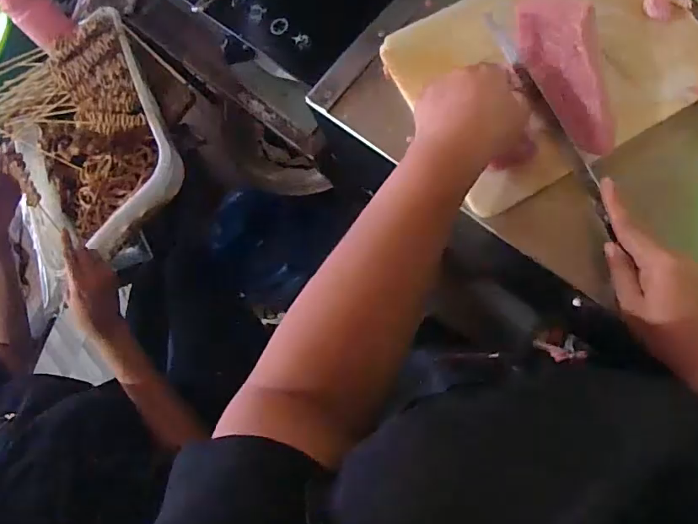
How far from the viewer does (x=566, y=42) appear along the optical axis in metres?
0.370

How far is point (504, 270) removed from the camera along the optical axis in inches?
19.80

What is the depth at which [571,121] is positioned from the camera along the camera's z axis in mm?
373

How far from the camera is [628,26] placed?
1.290ft

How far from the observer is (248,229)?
1013 mm

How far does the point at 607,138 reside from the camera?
0.375m

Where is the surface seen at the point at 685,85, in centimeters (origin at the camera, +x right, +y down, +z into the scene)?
(29.1, -16.2, 37.1)

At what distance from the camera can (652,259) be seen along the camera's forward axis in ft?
1.034

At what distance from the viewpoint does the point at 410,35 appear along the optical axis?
17.34 inches

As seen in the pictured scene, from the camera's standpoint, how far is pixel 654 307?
0.307 m
